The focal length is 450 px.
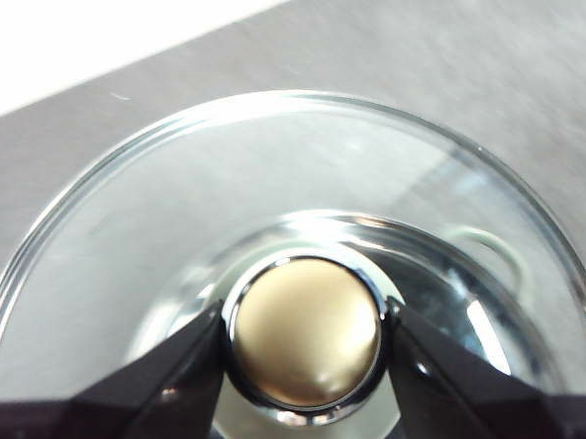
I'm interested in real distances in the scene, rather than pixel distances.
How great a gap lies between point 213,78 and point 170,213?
0.695 ft

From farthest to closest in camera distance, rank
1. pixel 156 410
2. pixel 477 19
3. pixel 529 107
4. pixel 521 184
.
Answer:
1. pixel 477 19
2. pixel 529 107
3. pixel 521 184
4. pixel 156 410

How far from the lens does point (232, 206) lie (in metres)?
0.48

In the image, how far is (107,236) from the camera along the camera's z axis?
0.46 meters

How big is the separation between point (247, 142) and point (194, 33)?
0.21 meters

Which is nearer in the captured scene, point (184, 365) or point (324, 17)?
point (184, 365)

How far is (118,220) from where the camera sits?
0.47 metres

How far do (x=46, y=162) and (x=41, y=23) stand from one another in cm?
14.8

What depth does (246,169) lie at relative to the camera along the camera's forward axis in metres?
0.50

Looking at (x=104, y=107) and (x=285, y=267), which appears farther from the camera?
(x=104, y=107)

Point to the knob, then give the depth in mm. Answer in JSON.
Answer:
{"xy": [306, 330], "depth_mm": 107}

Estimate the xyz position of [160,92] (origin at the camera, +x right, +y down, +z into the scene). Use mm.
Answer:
(-167, -161, 576)

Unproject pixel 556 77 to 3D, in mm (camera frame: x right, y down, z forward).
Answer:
(339, -183, 572)

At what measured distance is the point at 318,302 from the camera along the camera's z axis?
0.360 feet

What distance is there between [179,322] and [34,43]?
43.7cm

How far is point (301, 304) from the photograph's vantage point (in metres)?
0.11

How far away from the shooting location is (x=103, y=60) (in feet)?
1.87

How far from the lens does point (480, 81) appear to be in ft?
1.87
